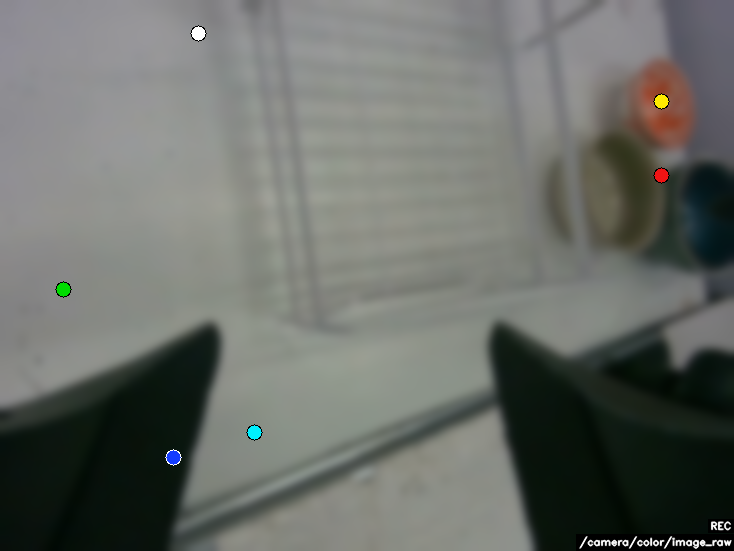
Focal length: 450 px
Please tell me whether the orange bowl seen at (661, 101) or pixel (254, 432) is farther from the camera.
The orange bowl seen at (661, 101).
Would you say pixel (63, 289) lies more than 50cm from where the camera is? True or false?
False.
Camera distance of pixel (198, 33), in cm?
Around 35.9cm.
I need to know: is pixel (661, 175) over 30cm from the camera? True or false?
True.
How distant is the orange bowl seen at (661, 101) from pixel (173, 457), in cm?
Around 70.2cm.
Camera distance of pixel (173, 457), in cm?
Around 11.6cm.
